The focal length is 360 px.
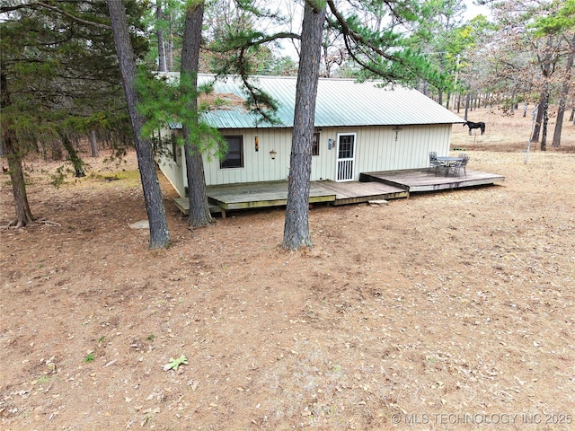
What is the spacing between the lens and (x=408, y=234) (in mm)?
7188

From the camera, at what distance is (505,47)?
60.6 feet

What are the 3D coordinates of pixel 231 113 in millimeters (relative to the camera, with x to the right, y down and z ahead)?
(-1599, -2903, 10109)

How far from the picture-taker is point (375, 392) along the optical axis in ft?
10.6

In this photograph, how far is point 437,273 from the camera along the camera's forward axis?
550 cm

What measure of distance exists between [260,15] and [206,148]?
13.1ft

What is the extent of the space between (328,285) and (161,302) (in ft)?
7.75

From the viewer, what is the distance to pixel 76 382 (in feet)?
11.4

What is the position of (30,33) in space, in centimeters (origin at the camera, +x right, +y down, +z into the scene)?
(-463, -328, 641)

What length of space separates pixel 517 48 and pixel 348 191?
1466cm

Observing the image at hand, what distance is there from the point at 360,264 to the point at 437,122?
8.34m

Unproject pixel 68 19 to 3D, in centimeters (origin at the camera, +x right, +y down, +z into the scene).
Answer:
(-406, -364, 658)

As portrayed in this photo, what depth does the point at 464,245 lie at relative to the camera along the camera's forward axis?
21.6ft

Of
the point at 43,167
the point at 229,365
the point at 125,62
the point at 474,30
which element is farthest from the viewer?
the point at 474,30

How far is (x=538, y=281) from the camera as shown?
5160mm

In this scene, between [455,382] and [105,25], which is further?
[105,25]

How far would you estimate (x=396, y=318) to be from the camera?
4.37m

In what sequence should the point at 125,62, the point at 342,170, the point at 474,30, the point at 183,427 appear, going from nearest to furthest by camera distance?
the point at 183,427, the point at 125,62, the point at 342,170, the point at 474,30

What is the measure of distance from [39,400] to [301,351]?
8.18 ft

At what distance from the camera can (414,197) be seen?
33.6ft

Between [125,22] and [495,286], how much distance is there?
687 cm

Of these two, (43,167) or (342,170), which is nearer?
(342,170)

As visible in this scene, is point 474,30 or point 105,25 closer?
point 105,25
